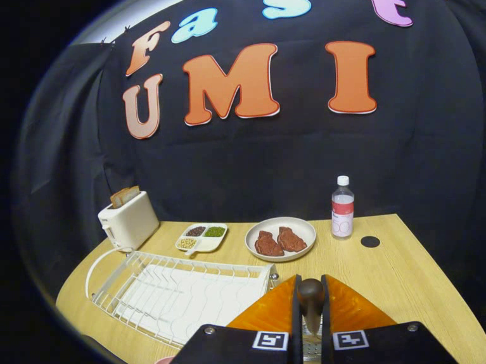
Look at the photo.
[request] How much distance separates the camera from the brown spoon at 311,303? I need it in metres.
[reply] 0.088
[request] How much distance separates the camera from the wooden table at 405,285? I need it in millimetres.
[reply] 261
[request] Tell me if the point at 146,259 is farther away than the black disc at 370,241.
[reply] Yep
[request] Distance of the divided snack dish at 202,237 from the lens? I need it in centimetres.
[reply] 60.8
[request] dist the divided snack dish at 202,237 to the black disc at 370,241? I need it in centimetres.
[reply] 48.0
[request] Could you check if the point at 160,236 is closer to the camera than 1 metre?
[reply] Yep
